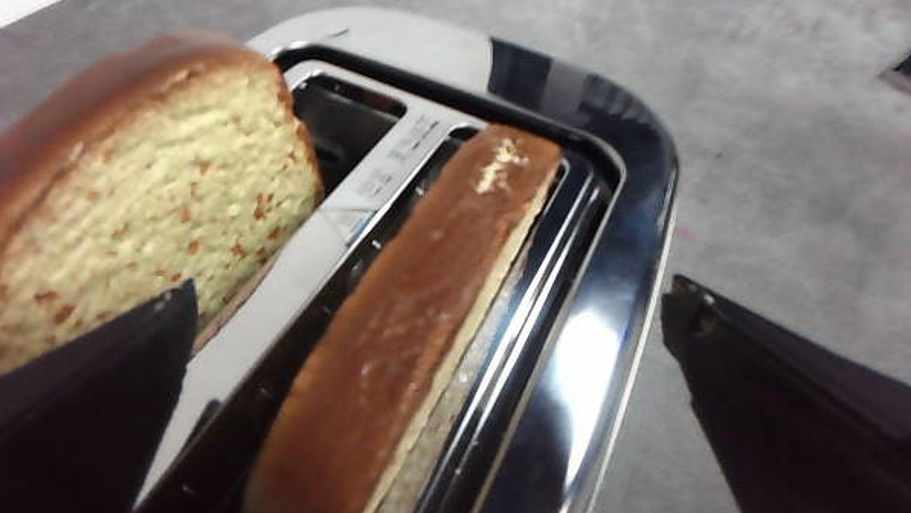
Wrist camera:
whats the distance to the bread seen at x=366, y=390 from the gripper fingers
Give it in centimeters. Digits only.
3.0
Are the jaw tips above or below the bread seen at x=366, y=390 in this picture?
above
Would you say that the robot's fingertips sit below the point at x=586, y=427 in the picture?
no
